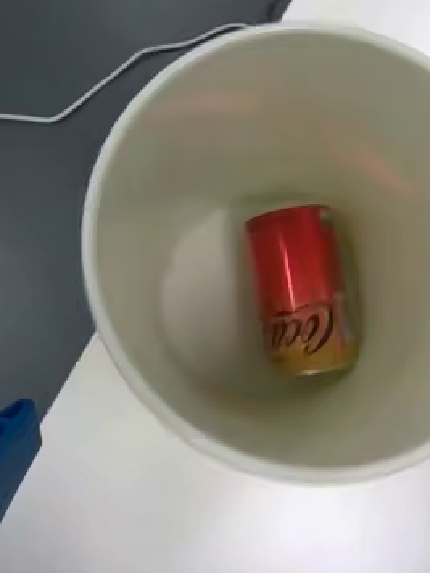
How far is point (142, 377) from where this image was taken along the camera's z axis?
0.258 meters

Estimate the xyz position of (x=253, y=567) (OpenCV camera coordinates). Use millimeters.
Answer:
(29, 204, 477)

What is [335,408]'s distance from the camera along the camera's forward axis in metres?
0.392

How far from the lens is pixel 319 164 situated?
0.429 m

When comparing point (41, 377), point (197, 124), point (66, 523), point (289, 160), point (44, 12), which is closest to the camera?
point (197, 124)

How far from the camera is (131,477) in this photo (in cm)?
48.3

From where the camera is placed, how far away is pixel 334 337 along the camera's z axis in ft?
1.394

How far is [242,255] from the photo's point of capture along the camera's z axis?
50.2cm

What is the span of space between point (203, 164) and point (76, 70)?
3.400 feet

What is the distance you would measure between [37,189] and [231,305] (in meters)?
0.915

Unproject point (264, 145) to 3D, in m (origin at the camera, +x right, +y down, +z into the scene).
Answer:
(0.033, -0.094, 0.414)

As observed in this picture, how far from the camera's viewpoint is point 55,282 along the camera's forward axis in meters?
1.280

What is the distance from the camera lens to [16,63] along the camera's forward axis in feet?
4.359

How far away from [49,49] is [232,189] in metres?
1.024

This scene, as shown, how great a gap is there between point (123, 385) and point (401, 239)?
0.772 ft

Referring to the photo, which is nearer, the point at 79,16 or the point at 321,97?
the point at 321,97

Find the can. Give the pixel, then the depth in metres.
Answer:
[300,290], 0.427 metres

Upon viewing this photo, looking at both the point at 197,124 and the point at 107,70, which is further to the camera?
the point at 107,70
